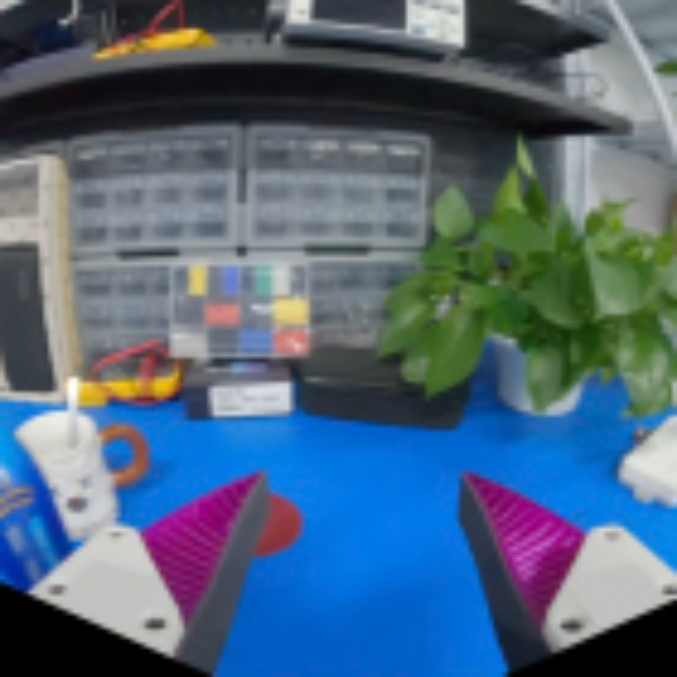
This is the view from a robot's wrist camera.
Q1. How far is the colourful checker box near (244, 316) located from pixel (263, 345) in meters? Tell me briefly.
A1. approx 0.048 meters

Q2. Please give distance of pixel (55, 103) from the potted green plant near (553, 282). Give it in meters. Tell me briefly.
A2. Roughly 0.721 meters in a straight line.

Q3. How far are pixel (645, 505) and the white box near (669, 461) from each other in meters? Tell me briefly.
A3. It's about 0.058 meters.

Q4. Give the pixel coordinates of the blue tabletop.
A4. (360, 476)

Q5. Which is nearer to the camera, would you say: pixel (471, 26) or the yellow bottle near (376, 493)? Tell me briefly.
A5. I don't see the yellow bottle anywhere in the frame.

